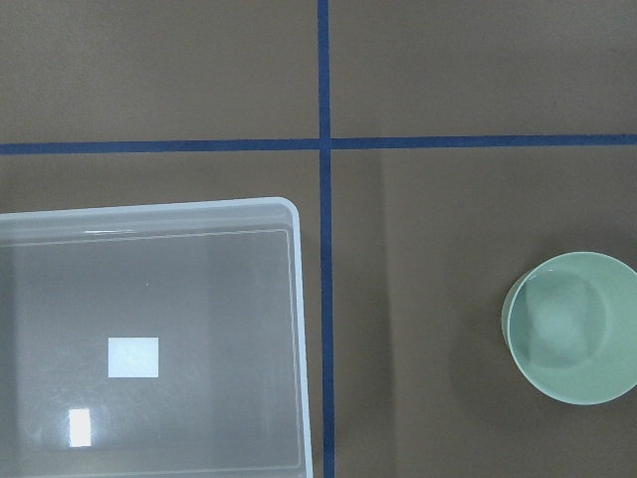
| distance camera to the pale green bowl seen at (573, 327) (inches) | 15.8 |
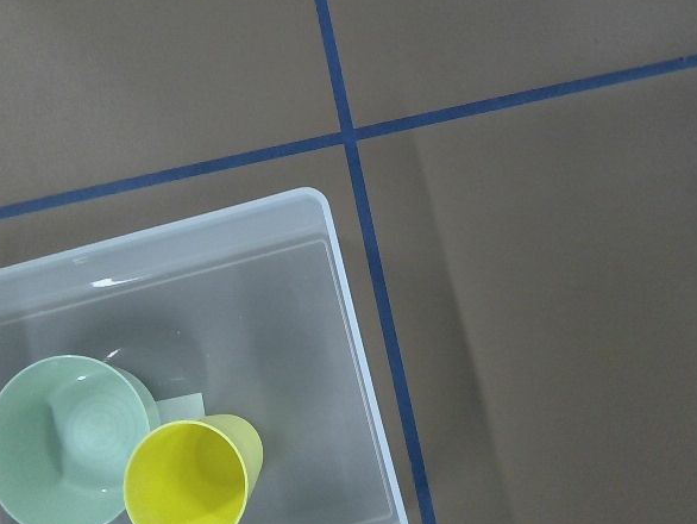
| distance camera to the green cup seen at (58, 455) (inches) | 16.8 |
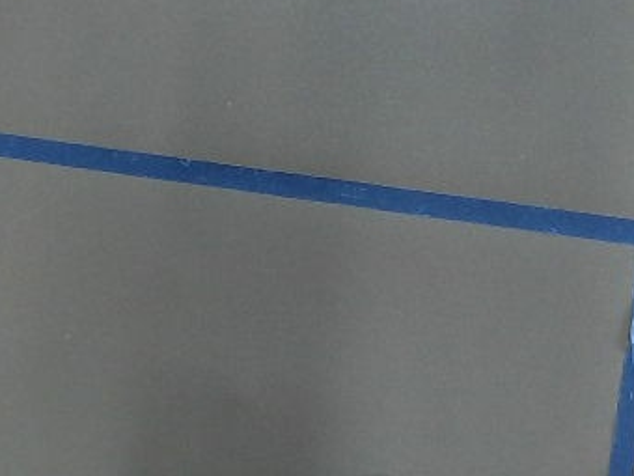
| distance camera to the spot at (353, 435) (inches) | 13.6 |
